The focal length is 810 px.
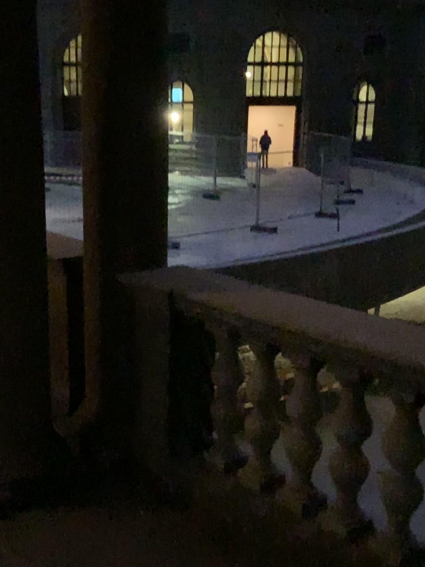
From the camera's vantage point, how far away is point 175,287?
3.46m

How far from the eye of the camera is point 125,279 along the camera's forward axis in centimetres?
377

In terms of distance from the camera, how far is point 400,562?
2813 millimetres

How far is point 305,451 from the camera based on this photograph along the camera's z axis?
10.1 feet

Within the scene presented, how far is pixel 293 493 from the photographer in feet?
10.3

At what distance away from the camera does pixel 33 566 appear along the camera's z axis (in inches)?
121

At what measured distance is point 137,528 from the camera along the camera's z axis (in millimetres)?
3389

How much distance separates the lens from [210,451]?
3505 millimetres

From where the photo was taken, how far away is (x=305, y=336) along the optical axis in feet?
9.62
